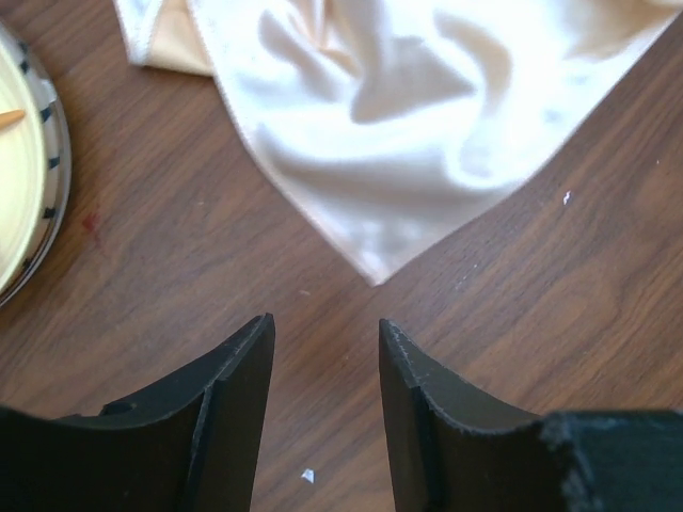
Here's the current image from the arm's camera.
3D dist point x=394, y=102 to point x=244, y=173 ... 10 centimetres
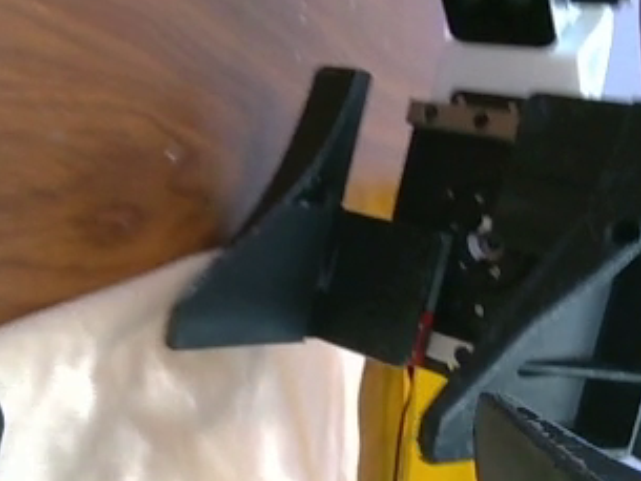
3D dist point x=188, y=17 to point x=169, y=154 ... 5 centimetres
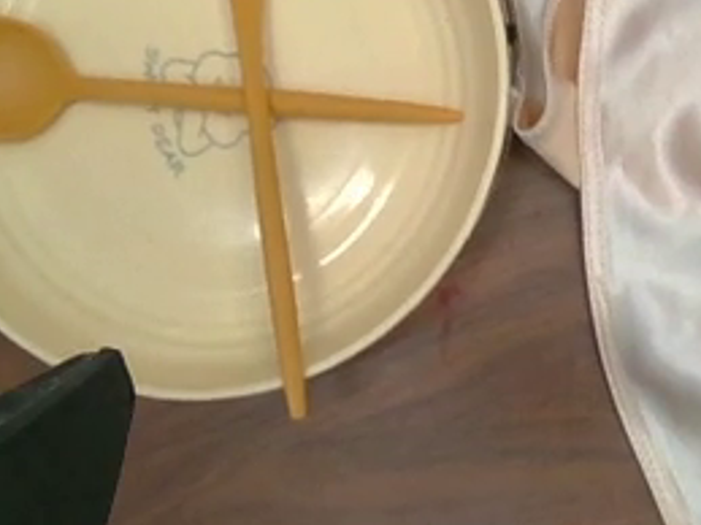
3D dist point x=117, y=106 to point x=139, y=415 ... 11 centimetres
